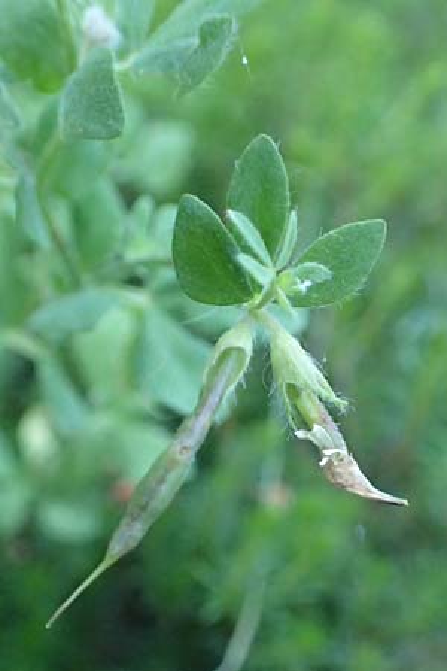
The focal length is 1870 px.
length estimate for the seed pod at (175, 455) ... 2.7 cm
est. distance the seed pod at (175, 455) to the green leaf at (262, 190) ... 2.1 cm
